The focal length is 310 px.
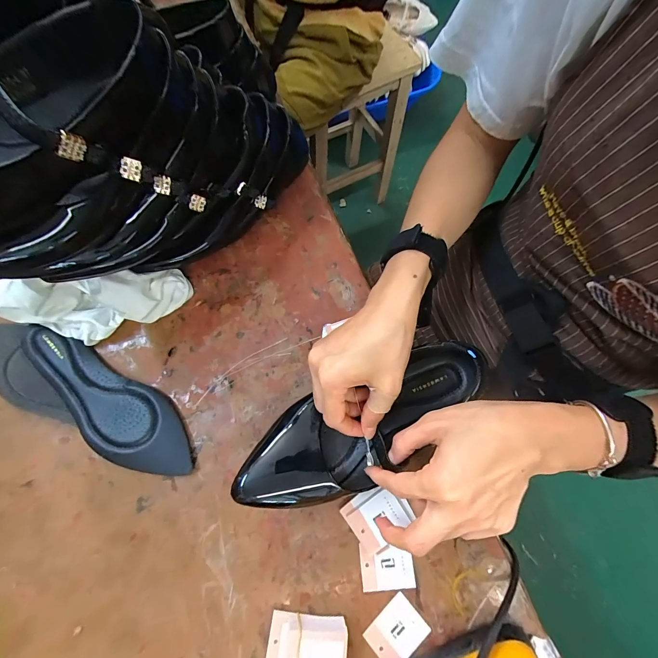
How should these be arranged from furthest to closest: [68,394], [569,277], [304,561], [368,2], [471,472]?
[368,2]
[68,394]
[304,561]
[569,277]
[471,472]

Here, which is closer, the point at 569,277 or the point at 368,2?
the point at 569,277

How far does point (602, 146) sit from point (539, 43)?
92mm

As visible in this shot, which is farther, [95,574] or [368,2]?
[368,2]

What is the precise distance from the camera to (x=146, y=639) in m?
0.276

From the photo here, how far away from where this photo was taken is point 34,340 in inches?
13.57

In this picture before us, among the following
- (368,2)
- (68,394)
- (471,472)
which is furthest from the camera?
(368,2)

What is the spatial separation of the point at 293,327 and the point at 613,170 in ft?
0.964

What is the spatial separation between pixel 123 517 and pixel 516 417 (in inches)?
14.50

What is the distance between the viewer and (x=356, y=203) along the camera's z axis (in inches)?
48.55

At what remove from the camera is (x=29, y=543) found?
0.969ft

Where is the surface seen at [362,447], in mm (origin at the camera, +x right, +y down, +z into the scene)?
(32, 113, 296)

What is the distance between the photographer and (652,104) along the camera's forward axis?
16.3 cm

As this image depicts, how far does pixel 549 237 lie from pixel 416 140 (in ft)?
4.212

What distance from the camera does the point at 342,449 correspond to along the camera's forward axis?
0.971 feet

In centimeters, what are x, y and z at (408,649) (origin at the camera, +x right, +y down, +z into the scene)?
(7.1, 28.5, 27.5)

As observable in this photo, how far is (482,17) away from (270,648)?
55.2 centimetres

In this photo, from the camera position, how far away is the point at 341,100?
0.655m

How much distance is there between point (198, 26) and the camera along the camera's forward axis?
1.152 feet

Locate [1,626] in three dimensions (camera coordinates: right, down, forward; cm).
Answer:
(-29.3, 26.6, 27.7)

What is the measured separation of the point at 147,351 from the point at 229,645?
0.292 meters

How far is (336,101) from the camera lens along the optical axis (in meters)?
0.647

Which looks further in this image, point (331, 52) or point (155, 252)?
point (331, 52)
